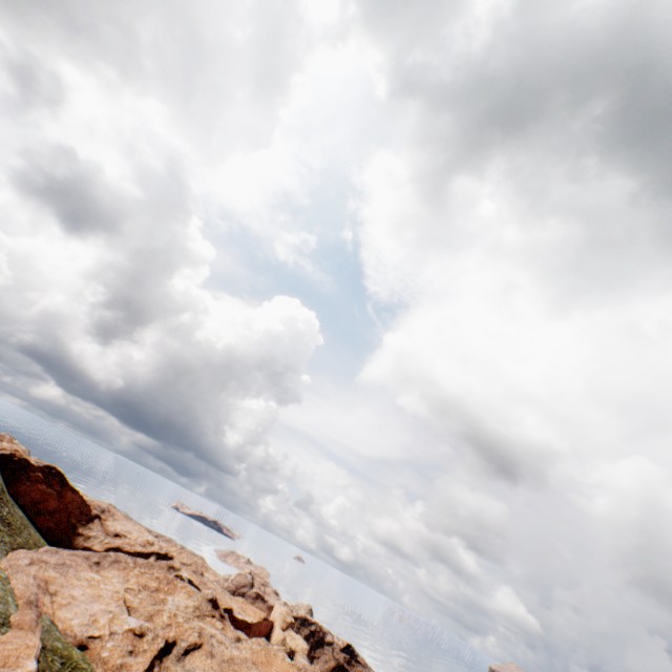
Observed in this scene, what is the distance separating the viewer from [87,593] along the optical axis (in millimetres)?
37938

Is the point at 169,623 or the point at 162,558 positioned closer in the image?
the point at 169,623

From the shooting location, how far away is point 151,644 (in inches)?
1383

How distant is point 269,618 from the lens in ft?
241

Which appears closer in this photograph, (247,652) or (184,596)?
(247,652)

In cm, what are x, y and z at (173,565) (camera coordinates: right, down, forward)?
(-3073, 4347, 6366)

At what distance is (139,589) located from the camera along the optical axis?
49.3 metres

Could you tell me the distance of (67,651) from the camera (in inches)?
1144

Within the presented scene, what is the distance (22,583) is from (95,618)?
26.2 feet

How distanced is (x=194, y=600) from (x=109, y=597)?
19.4 meters

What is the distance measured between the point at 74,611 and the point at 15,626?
9553mm

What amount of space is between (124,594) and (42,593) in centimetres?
1078

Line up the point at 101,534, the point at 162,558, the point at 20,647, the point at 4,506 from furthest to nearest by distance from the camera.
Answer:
1. the point at 162,558
2. the point at 101,534
3. the point at 4,506
4. the point at 20,647

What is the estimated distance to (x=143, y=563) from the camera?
56.1 meters

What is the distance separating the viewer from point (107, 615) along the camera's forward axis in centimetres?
3625

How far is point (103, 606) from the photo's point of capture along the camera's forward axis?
37.5 meters

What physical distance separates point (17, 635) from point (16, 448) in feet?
131

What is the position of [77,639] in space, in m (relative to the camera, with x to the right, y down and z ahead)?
(-24.08, 28.29, 31.27)

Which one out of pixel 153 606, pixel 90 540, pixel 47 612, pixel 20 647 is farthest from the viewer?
pixel 90 540

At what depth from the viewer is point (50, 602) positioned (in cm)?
3400

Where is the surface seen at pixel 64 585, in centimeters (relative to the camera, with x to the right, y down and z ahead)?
(-2994, 2751, 3706)

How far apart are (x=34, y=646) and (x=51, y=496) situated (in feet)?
136

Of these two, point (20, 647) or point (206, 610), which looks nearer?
point (20, 647)
